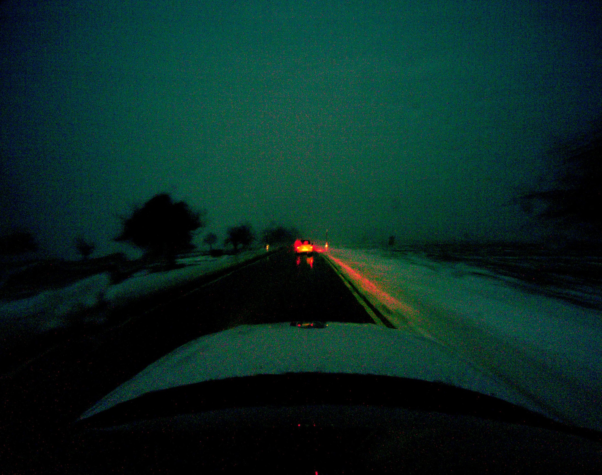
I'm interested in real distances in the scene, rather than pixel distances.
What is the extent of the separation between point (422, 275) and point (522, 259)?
34.1 feet

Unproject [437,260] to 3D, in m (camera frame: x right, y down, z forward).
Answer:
(8.32, 1.52, 14.15)

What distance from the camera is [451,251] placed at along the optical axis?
72.1 ft

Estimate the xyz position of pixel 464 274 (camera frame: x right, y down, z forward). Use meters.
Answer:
(6.34, 1.50, 8.97)

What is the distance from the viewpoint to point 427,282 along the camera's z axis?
7466 millimetres

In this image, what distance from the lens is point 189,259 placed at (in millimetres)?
21657

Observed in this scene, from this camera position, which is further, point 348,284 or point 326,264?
point 326,264

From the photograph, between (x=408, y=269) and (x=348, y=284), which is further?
(x=408, y=269)

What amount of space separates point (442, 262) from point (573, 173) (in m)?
6.74

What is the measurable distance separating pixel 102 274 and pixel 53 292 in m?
4.27

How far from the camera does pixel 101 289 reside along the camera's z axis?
814cm

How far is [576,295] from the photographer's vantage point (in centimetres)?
571

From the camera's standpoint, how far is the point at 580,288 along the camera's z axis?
6.27 meters

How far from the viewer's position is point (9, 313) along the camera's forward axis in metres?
5.37

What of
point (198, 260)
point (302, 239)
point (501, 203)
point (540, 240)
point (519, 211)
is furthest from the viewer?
point (302, 239)

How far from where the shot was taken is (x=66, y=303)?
5844mm

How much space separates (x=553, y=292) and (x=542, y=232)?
5.34 m

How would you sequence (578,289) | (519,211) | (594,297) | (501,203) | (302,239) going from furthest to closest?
(302,239)
(501,203)
(519,211)
(578,289)
(594,297)

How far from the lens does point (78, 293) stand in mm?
7675

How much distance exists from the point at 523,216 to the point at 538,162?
209 centimetres

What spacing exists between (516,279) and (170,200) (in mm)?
16459

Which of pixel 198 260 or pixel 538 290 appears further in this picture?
pixel 198 260

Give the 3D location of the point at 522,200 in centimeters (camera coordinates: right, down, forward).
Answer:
(842, -135, 872)
